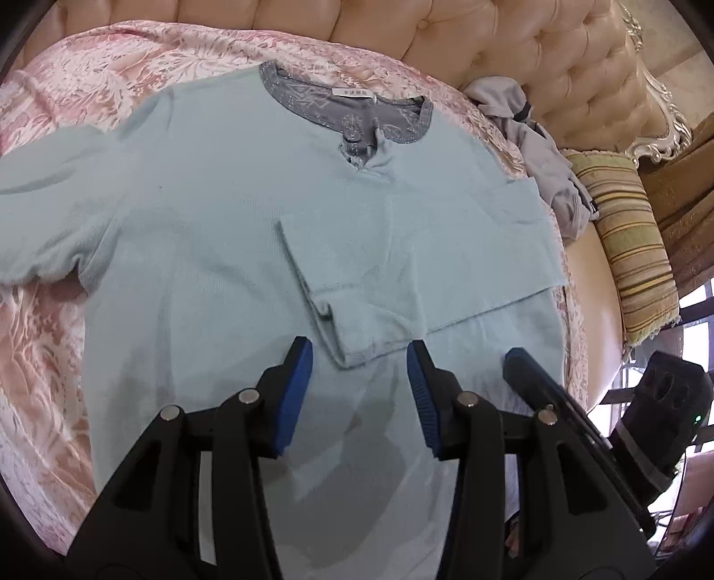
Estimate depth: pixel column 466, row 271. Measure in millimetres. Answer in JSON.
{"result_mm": 170}
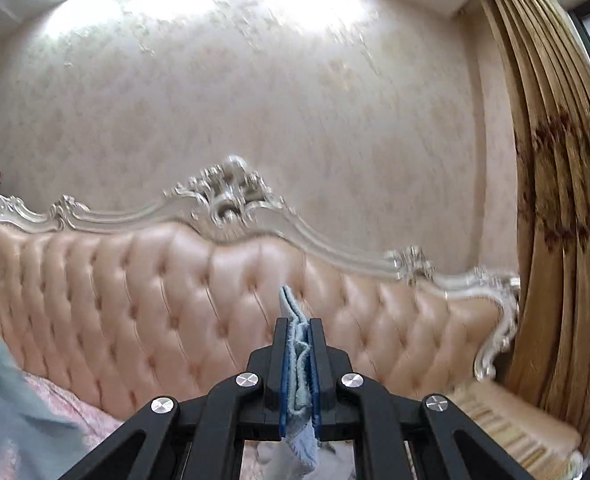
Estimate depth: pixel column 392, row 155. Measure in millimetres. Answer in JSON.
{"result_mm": 1000}
